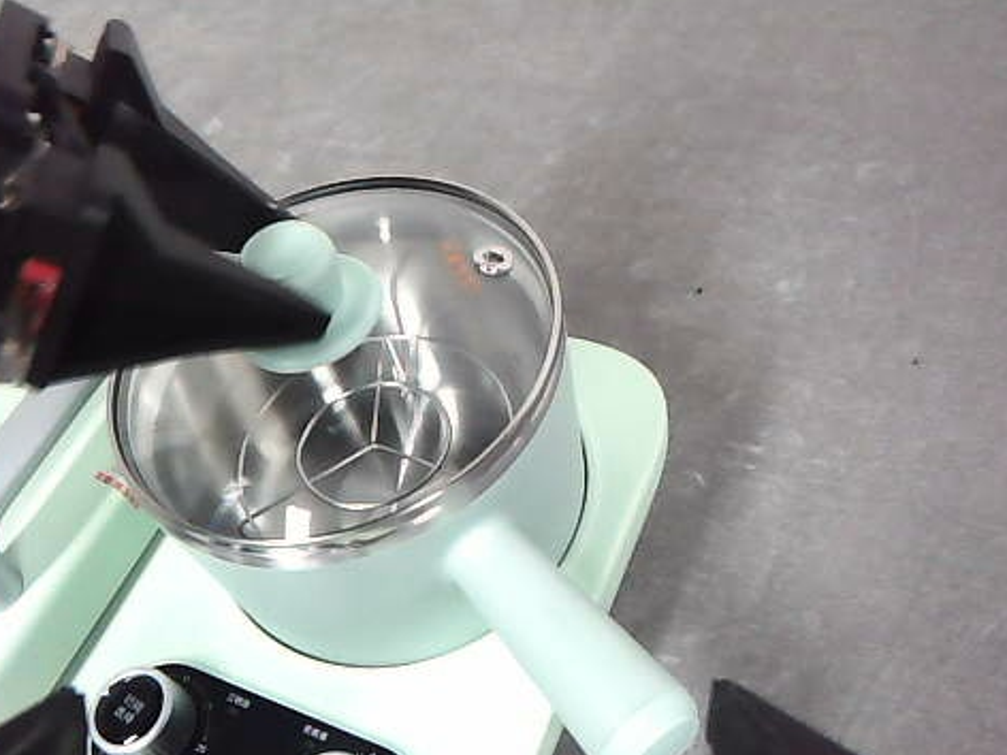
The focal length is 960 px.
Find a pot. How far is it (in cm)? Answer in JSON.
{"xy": [406, 532], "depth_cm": 27.7}
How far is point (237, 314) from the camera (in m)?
0.260
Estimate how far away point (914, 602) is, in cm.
36.2
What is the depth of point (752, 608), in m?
0.377
